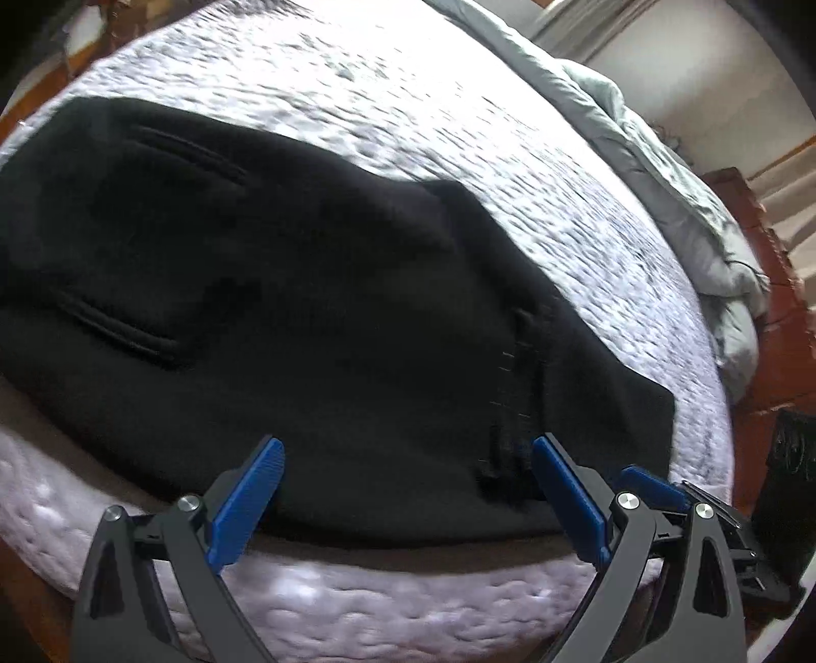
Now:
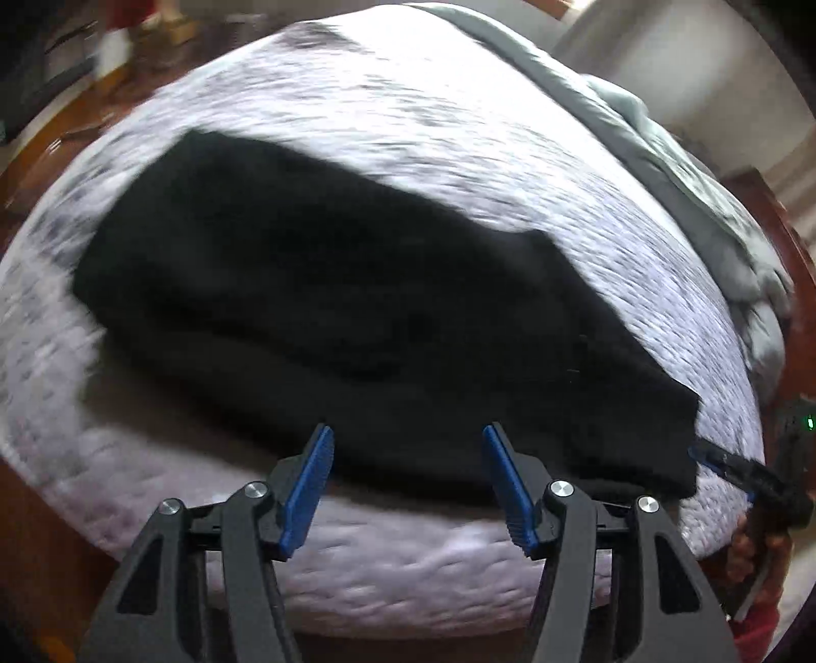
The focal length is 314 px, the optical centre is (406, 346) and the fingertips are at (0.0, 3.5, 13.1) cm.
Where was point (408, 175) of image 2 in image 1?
[297, 125]
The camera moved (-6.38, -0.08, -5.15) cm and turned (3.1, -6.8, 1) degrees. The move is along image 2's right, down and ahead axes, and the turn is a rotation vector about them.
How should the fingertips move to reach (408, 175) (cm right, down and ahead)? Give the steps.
In image 1: (297, 125)
Lens distortion: too large to triangulate
Estimated depth ~ 24.1 cm
Right of the camera ~ 0.2 cm
Down from the camera ~ -14.7 cm
From the fingertips = (right, down, depth) - fingertips = (0.2, -14.7, 24.1) - (0.0, 3.5, 13.1) = (0.2, -18.2, 11.0) cm
Between the fingers? no
